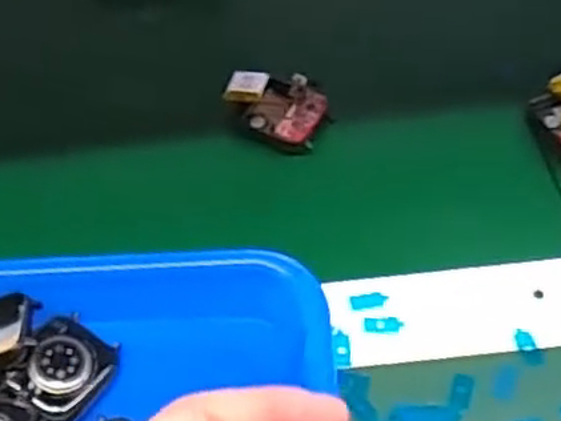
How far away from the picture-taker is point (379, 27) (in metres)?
1.179

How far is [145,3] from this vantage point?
99.4cm

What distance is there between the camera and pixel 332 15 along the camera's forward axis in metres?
1.166

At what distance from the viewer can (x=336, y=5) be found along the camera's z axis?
1.162m

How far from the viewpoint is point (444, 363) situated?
14.31 inches

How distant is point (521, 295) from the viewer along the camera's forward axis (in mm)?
381

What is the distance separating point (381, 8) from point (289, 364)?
90.2cm

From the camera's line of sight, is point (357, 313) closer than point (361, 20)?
Yes

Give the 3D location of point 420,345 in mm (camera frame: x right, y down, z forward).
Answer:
(57, 56, 368)

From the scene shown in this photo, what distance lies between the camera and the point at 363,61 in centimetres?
118.9

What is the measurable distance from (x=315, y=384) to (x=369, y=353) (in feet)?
0.128

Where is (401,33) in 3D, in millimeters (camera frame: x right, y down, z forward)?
(159, -237, 1183)

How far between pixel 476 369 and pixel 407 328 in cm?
3.2

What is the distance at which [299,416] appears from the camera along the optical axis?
0.795ft

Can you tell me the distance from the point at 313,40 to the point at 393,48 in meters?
0.108

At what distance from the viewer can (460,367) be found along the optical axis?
362 mm

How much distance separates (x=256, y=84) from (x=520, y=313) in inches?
6.75

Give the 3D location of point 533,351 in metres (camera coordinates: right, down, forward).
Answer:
(0.101, 0.057, 0.364)

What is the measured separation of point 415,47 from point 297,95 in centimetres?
78.4
